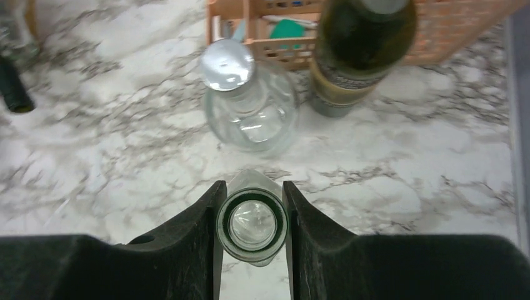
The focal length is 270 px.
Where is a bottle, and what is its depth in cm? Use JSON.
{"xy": [367, 27], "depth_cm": 17.3}
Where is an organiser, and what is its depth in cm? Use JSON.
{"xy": [455, 20], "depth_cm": 26.6}
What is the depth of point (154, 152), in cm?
40.5
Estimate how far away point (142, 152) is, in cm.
40.7
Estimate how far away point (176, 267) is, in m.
0.064
